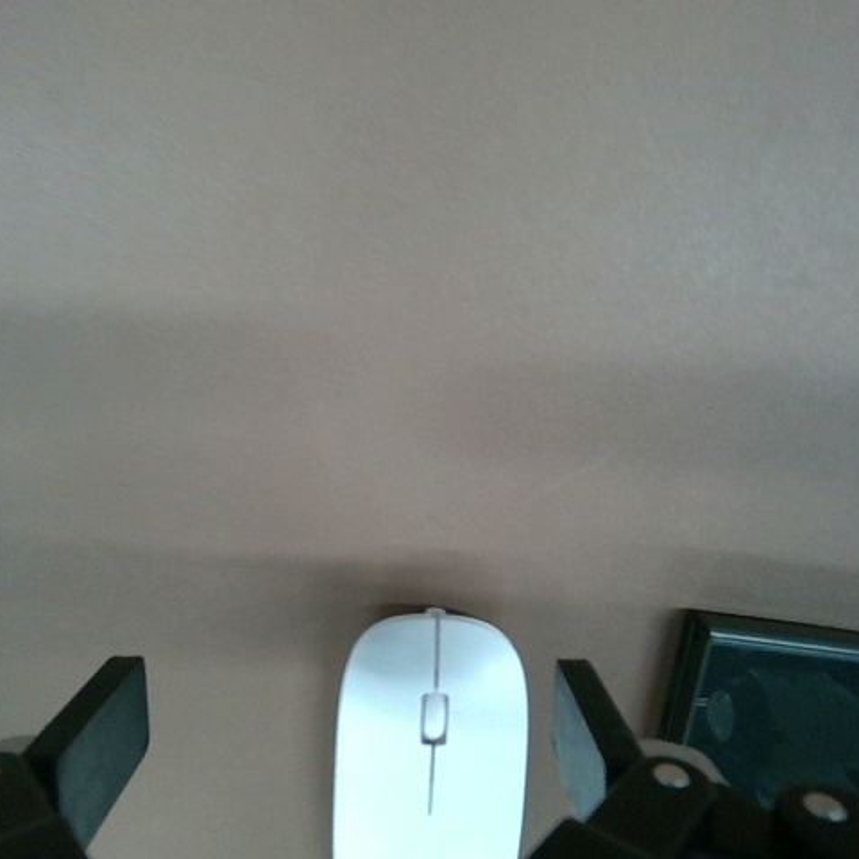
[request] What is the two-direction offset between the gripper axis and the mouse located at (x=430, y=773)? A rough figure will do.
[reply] right: 2 cm and down: 4 cm
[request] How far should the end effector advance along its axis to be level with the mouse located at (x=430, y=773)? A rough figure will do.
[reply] approx. 3 cm
